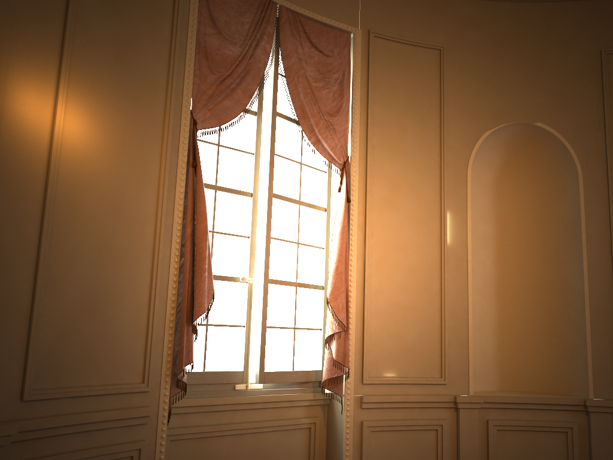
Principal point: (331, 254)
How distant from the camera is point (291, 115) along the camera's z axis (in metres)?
4.05

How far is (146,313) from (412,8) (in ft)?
11.0

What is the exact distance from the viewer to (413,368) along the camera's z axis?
4.05 m

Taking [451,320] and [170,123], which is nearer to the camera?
[170,123]

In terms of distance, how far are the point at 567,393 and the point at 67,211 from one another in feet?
12.9

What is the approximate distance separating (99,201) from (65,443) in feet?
4.01

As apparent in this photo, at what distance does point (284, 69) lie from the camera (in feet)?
12.9

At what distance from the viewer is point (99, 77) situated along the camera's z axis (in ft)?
9.39

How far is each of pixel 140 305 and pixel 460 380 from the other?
2461mm

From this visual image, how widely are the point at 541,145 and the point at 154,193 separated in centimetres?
333

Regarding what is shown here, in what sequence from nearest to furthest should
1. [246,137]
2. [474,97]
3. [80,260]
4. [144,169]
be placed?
[80,260], [144,169], [246,137], [474,97]

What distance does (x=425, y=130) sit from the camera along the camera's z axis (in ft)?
14.4

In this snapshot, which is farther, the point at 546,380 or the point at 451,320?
the point at 546,380

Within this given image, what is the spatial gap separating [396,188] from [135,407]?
247cm

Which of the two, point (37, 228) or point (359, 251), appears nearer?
point (37, 228)

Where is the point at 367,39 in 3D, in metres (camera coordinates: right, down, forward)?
(0.29, -1.75, 4.32)

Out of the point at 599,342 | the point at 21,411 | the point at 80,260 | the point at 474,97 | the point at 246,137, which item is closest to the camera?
the point at 21,411

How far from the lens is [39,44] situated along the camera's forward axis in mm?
2570

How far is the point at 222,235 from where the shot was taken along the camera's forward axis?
3678 millimetres

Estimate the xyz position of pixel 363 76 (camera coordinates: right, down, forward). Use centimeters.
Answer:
(26, -142, 426)

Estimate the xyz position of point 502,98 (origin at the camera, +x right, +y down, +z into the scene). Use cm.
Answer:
(146, -133, 453)

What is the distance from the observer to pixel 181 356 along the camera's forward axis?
10.0 feet

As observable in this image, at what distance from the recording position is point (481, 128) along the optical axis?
4474 mm
